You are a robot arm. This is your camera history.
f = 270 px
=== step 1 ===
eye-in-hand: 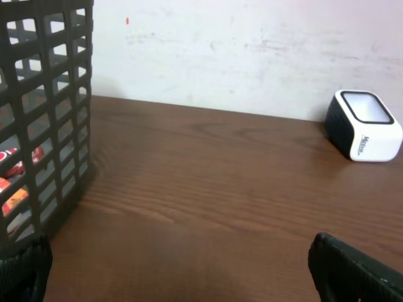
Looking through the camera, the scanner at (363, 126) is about 46.5 cm away.
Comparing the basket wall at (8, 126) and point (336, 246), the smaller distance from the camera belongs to point (336, 246).
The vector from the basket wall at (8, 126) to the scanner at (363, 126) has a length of 49.0 cm.
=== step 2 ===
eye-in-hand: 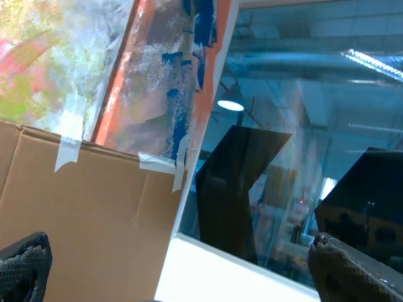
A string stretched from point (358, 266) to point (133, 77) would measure 66.0 cm.
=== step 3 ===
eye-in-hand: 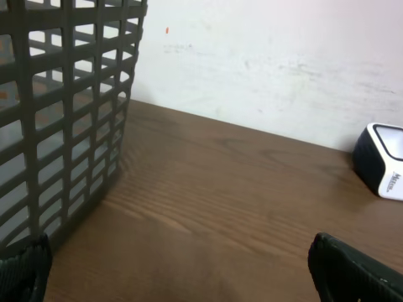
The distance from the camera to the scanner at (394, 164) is 45.5 cm.
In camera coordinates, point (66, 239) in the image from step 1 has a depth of 28.0 cm.
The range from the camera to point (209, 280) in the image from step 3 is 27.8 cm.
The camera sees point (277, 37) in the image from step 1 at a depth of 53.9 cm.
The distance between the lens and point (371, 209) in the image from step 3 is 44.7 cm.
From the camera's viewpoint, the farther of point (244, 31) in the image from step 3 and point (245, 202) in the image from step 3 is point (244, 31) in the image from step 3.
